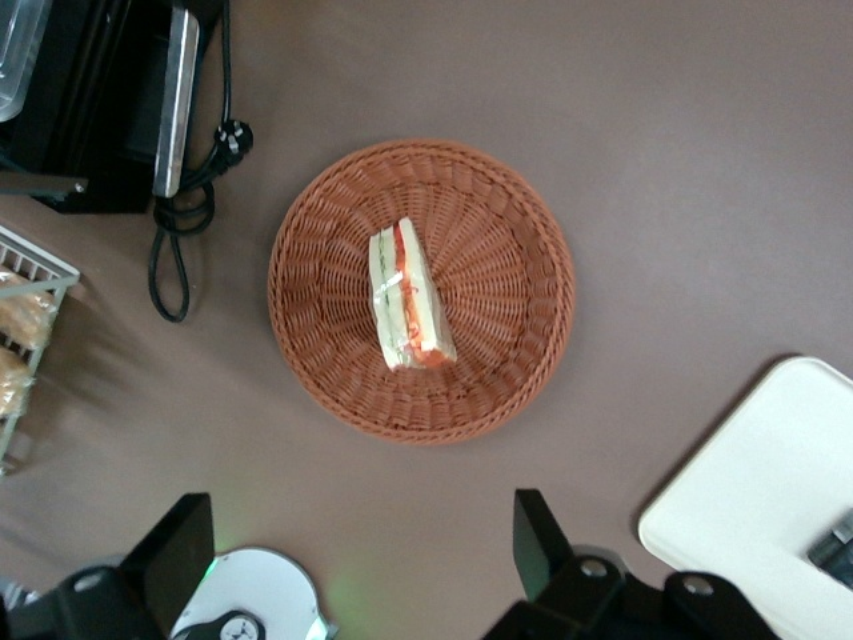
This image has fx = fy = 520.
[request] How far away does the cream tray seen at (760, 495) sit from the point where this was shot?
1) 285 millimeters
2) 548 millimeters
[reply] 2)
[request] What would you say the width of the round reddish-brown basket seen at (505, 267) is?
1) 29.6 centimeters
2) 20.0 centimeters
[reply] 1)
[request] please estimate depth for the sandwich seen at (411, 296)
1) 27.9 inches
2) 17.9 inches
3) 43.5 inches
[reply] 2)
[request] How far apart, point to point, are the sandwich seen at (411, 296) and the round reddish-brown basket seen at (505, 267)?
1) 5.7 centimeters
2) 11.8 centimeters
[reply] 2)
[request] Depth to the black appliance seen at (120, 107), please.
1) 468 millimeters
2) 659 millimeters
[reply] 1)
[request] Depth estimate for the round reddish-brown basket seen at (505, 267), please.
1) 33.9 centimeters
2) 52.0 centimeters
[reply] 2)
